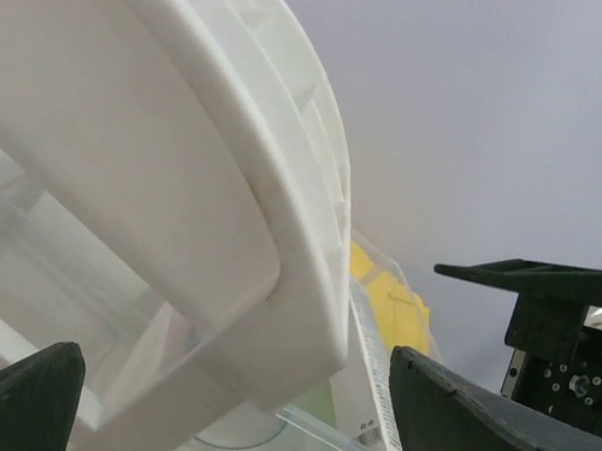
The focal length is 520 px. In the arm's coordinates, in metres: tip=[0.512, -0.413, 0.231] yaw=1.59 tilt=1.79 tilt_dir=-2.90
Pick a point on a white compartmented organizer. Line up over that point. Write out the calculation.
White compartmented organizer: at (104, 209)
Spot straight below the gripper: (234, 354)
Offset right in the image ≈ -0.052 m
Offset up in the image ≈ 0.008 m
Image right, in the arm's axes = (cos(yaw), sin(yaw)) = (cos(1.59), sin(1.59)) = (-0.019, 1.000)
Image up, in the arm's axes = (-sin(yaw), cos(yaw)) = (-1.000, -0.019)
Move = offset right · image right + offset up · image up = -0.052 · (-0.019, 1.000) + 0.008 · (-1.000, -0.019) = (-0.007, -0.052) m
Target = tip + move = (0.512, -0.413) + (-0.007, -0.052) = (0.505, -0.465) m
Distance to move = √((-0.007)² + (-0.052)²) = 0.052 m
Lined up already (within 0.02 m)? 0.052 ≥ 0.02, so no
